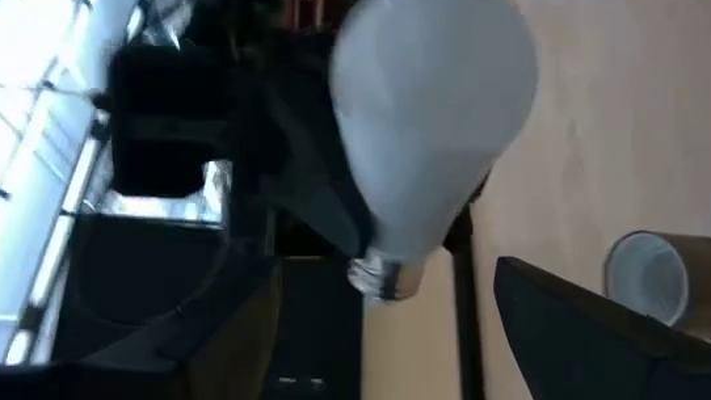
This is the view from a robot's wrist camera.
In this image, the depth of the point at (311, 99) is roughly 15.3 centimeters.
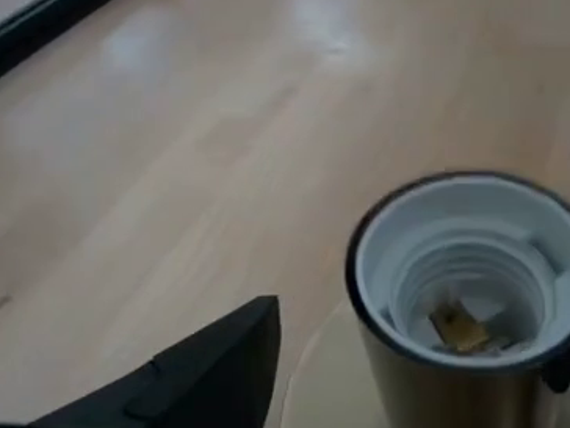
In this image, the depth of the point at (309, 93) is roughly 25.9 centimeters.
